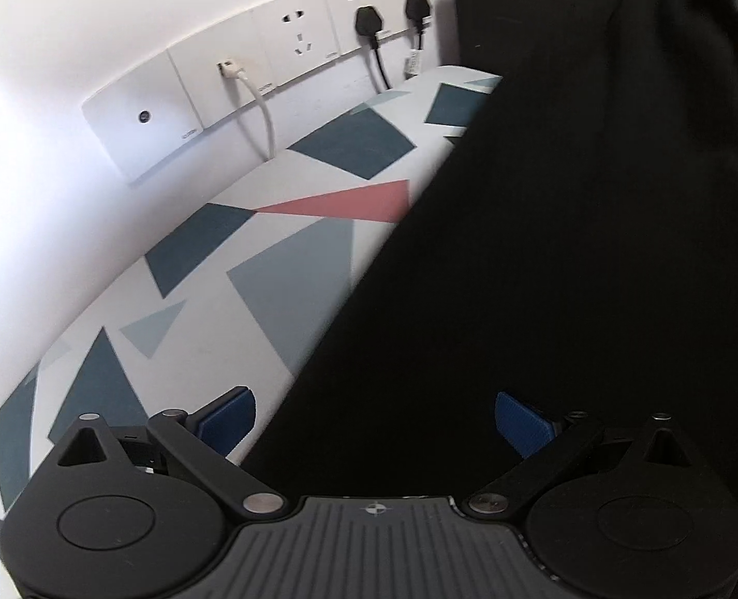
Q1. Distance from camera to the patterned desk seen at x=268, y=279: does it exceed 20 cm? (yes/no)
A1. Yes.

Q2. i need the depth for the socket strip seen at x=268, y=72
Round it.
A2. Around 32 cm.

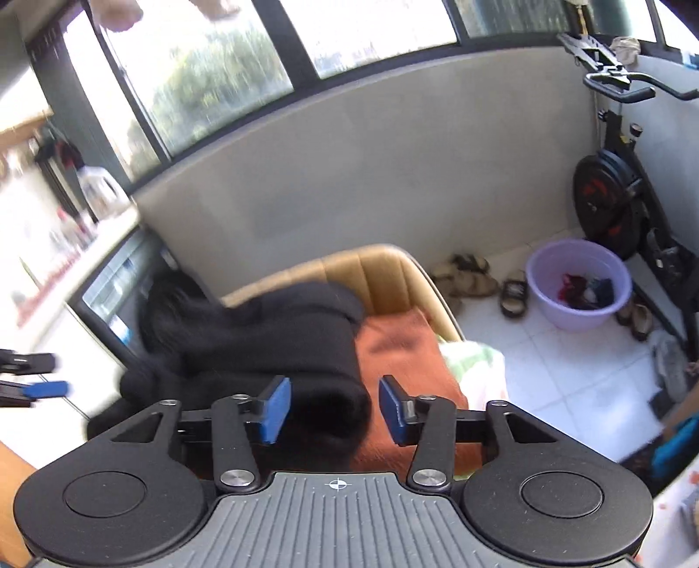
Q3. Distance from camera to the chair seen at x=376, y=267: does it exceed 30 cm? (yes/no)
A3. Yes.

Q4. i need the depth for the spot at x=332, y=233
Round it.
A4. Around 144 cm.

